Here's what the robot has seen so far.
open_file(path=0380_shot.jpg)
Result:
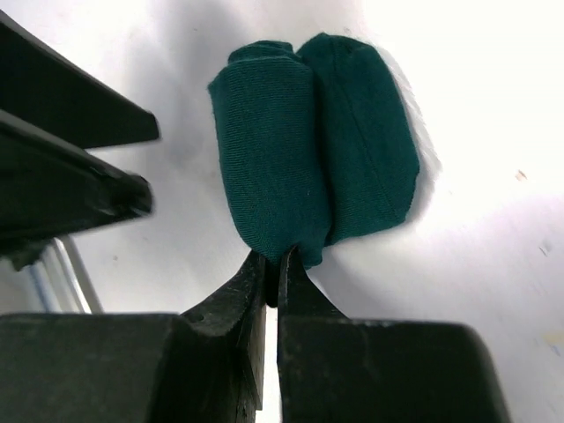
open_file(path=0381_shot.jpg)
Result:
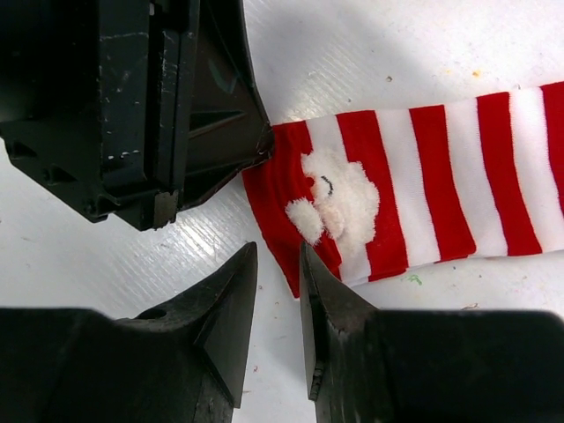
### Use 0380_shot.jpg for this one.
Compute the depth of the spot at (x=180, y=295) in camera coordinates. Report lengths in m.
0.216 metres

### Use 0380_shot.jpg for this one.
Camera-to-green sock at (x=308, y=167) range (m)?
0.129 metres

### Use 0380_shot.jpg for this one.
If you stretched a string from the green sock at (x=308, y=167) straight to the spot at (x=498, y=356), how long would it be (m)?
0.097 metres

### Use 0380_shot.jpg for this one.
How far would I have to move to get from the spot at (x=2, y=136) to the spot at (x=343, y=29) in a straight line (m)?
0.123 metres

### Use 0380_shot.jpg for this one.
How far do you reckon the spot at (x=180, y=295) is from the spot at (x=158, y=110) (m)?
0.114 metres

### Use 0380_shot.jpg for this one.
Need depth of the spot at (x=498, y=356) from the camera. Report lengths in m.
0.124 metres

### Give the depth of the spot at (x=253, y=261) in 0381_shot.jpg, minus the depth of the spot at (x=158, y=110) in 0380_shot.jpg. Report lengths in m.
-0.060 metres

